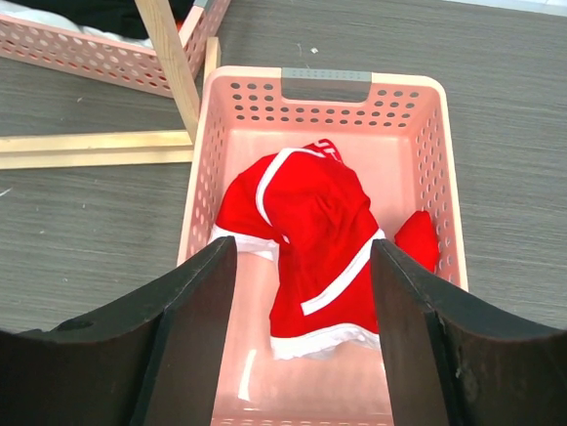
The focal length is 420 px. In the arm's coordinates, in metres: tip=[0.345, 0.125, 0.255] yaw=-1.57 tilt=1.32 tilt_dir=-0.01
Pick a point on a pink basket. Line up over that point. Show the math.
Pink basket: at (120, 63)
Spot straight below the gripper: (296, 326)
Gap right in the image ~ -0.175 m
Gap up in the image ~ 0.246 m
Image right, in the arm's axes = (cos(yaw), sin(yaw)) = (cos(-1.57), sin(-1.57)) = (0.001, -1.000)
Image up, in the arm's axes = (-sin(yaw), cos(yaw)) = (1.000, 0.001)
Move = gap right * image right + gap up * image up = -0.175 * (0.001, -1.000) + 0.246 * (1.000, 0.001) = (0.246, 0.175) m
New position = tip + move = (0.345, 0.125) + (0.246, 0.175) = (0.591, 0.300) m
Length of the move = sqrt(0.246**2 + 0.175**2) = 0.302 m
Lined up already (within 0.02 m)? 0.302 >= 0.02, so no
